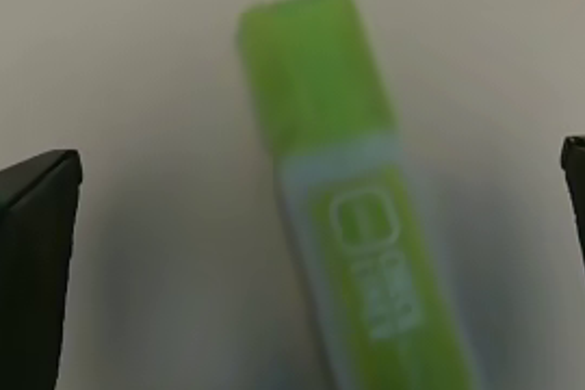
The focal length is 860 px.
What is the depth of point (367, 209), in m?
0.159
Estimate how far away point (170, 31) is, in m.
0.185
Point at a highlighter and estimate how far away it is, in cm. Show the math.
Location: (367, 267)
Opposite edges: (303, 275), (425, 237)
Apparent span = sqrt((425 - 303)**2 + (275 - 237)**2) = 128 px
Real span ~ 2.4 cm
Depth = focal length * real span / apparent span = 860 * 2.4 / 128 = 16.1 cm
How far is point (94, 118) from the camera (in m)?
0.178
